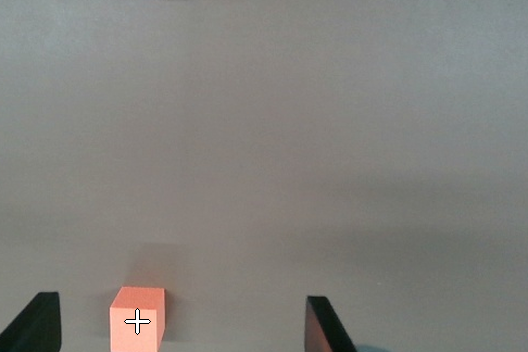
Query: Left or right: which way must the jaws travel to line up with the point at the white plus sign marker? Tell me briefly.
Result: Should be left.
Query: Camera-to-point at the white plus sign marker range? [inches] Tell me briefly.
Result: Roughly 20.9 inches from the viewpoint.
